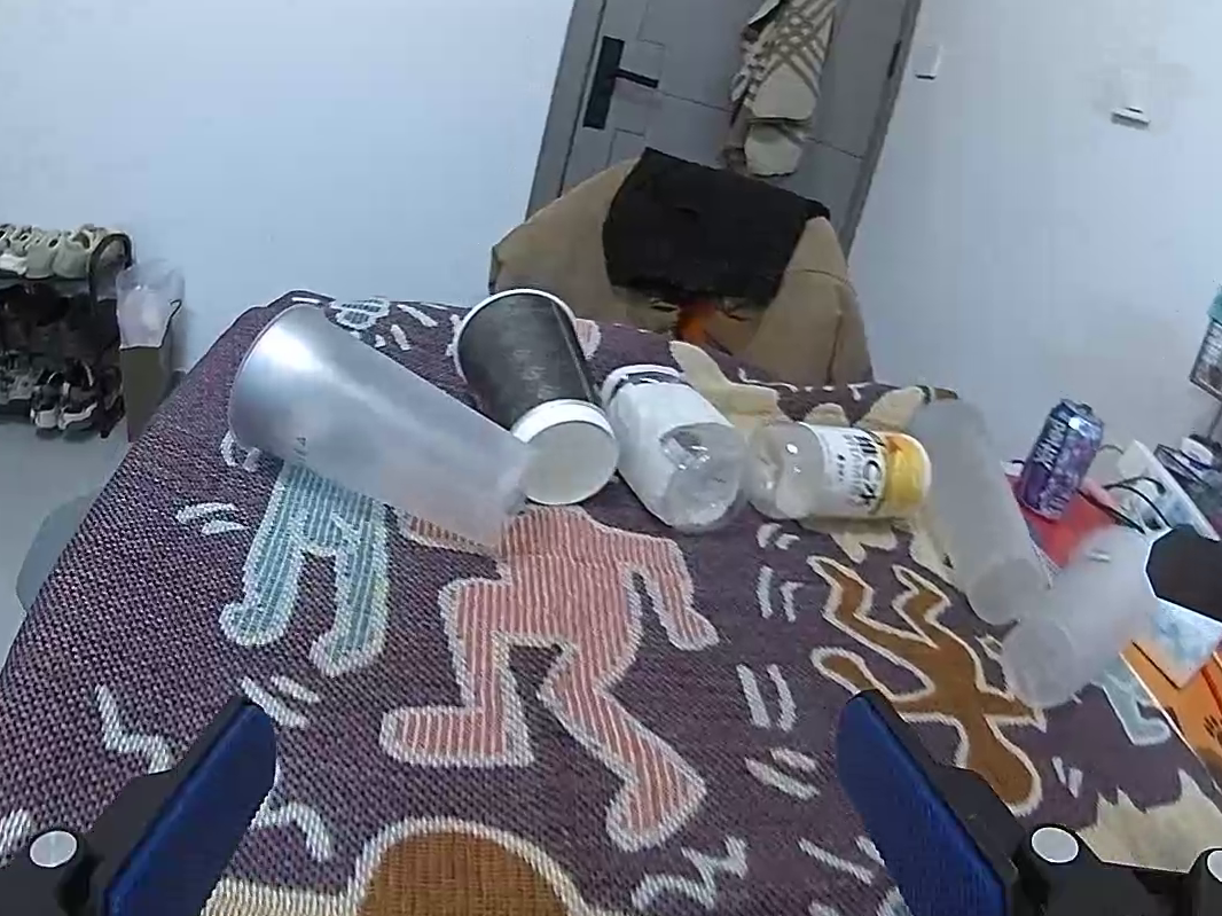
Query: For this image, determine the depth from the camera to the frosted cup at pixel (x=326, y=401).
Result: about 33.4 cm
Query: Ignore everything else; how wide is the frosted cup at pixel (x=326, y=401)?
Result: about 6.7 cm
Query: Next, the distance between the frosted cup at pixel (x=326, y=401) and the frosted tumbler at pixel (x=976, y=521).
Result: about 41.3 cm
